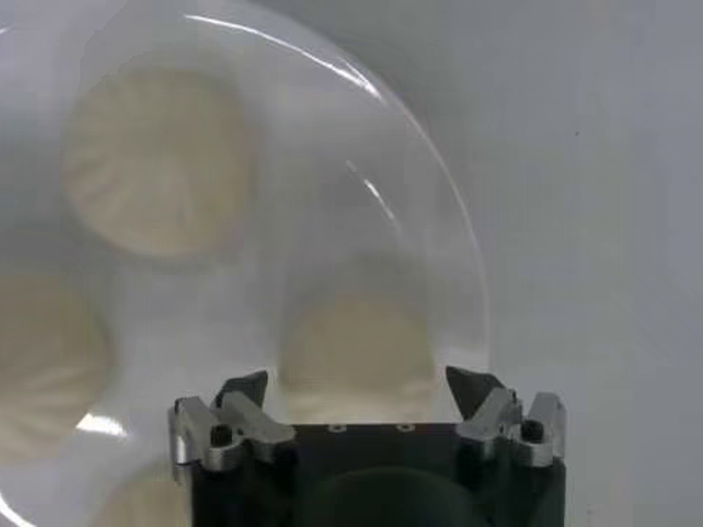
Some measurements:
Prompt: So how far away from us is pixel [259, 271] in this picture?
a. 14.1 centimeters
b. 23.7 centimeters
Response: b

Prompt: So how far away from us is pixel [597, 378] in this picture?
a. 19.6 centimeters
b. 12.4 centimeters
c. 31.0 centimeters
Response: c

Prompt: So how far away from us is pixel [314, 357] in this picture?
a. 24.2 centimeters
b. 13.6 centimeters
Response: a

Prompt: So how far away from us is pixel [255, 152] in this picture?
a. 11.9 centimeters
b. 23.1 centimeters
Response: b

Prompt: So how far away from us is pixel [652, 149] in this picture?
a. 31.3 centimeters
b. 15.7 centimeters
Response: a

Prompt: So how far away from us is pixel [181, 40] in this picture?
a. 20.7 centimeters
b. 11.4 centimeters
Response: a

